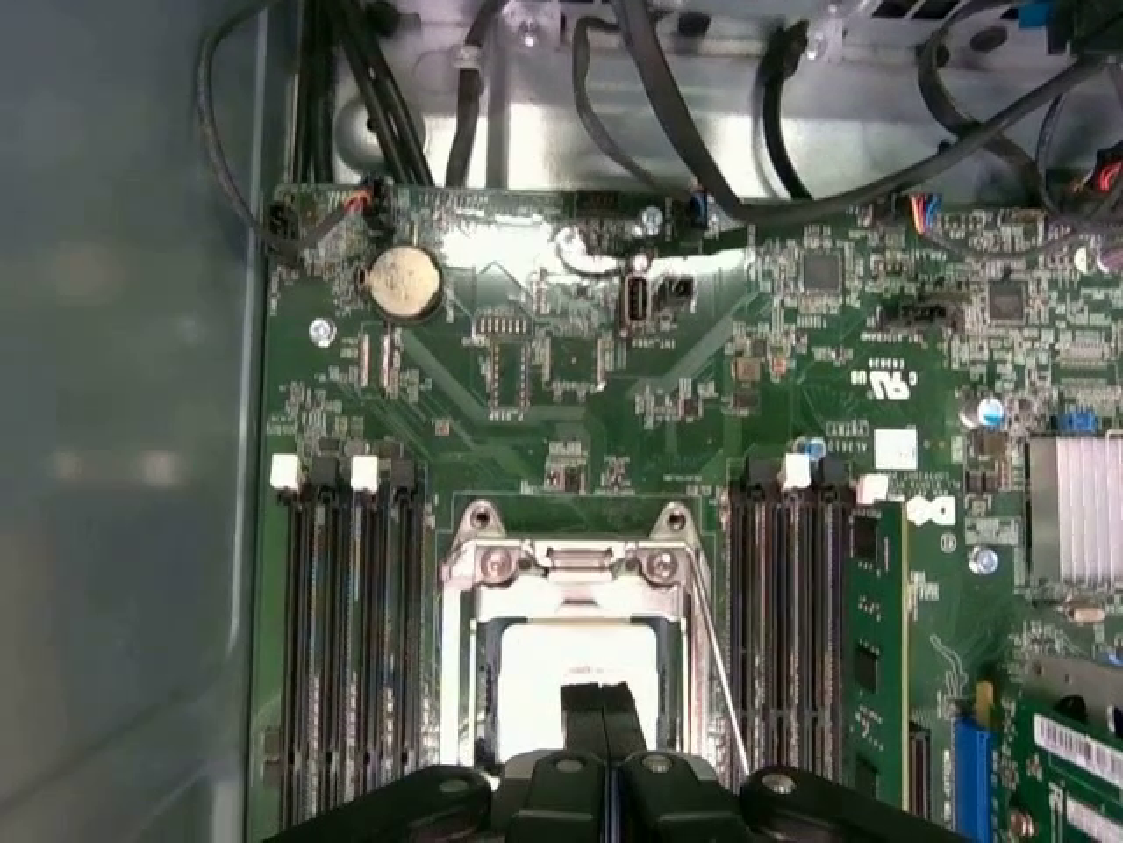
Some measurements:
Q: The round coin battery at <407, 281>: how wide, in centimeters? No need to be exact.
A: Around 2 centimeters, I'd say.
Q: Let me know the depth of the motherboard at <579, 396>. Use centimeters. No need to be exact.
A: I'd estimate 20 centimeters.
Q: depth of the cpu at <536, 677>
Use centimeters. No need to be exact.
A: Roughly 19 centimeters.
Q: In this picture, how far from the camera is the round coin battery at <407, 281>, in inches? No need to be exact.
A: The depth is 8 inches.
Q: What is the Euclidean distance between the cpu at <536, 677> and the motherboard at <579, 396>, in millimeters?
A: Looks like 79 millimeters.
